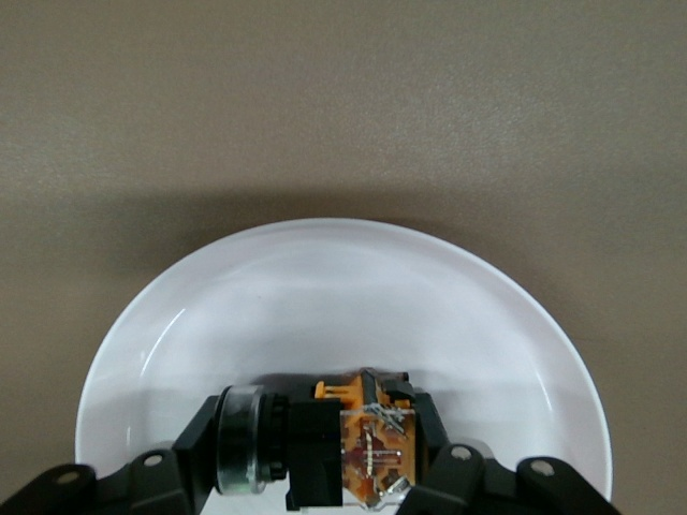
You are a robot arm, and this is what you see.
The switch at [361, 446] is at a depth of 13.1 centimeters.
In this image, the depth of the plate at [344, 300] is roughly 14.6 centimeters.
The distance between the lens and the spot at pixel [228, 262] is 14.0 centimeters.
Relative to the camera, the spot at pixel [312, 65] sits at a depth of 13.8 centimeters.
